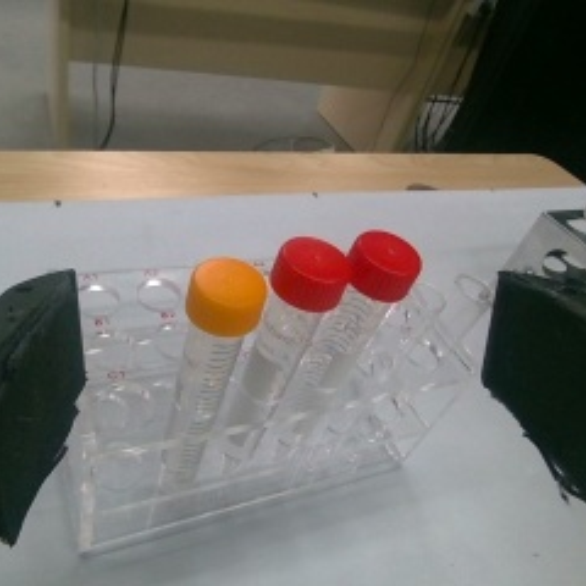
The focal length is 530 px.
breadth of the red screw cap at (311, 274) - 0.8 in
the orange cap at (228, 282) breadth - 0.8 in
